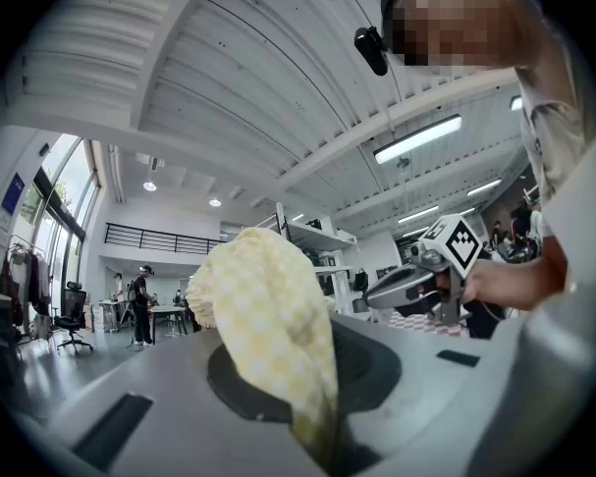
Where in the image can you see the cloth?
(271,319)

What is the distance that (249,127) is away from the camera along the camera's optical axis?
132.3 cm

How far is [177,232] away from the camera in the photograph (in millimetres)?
5601

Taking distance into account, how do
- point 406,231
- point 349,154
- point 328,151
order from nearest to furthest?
point 328,151 → point 349,154 → point 406,231

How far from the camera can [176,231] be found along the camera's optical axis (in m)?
5.568

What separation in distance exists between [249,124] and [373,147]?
65.28 inches

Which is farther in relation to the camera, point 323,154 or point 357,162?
point 357,162

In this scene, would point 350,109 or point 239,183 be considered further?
point 239,183

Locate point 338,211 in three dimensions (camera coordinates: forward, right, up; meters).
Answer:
(3.641, 1.020, 0.683)

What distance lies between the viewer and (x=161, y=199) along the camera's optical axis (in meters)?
5.210

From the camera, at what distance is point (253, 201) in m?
8.680

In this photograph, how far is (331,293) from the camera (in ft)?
11.386

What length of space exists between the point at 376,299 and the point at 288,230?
1.052 meters

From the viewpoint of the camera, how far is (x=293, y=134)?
1524 millimetres

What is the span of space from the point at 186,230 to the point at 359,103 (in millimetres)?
7631

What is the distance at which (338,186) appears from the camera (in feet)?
8.754

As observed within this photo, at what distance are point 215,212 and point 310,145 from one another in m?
7.217

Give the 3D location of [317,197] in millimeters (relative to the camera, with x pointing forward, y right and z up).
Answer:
(2942, 402, 833)
